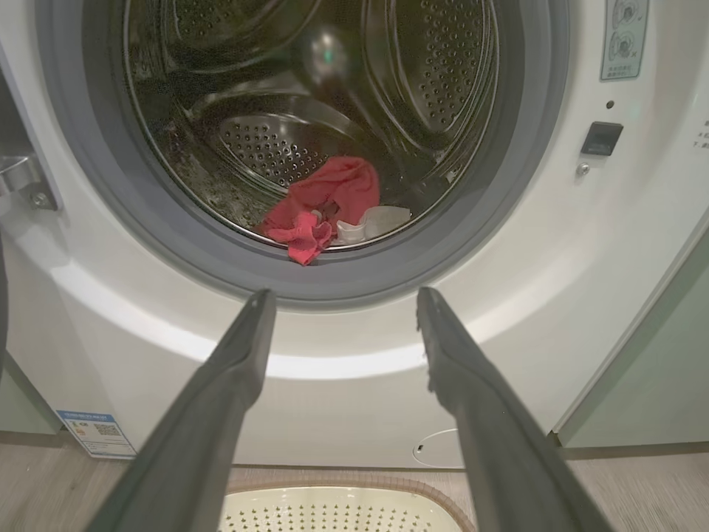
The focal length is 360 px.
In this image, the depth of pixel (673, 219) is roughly 10 inches.
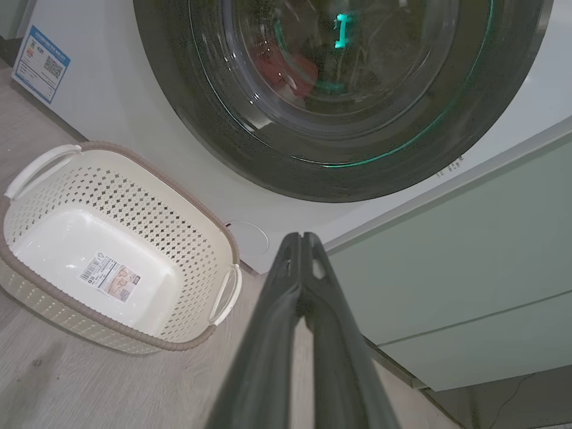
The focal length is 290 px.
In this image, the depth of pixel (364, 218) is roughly 22 inches.
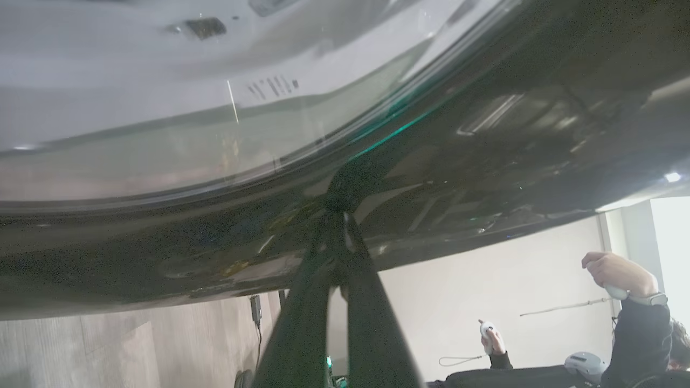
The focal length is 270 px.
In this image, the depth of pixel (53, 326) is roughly 19 inches.
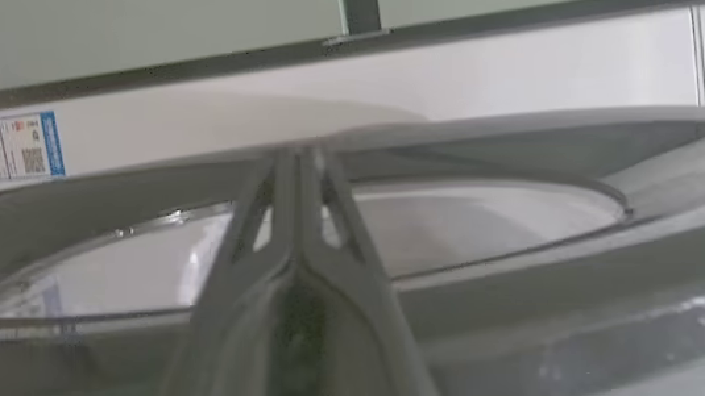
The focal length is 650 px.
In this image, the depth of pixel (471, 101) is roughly 21 inches.
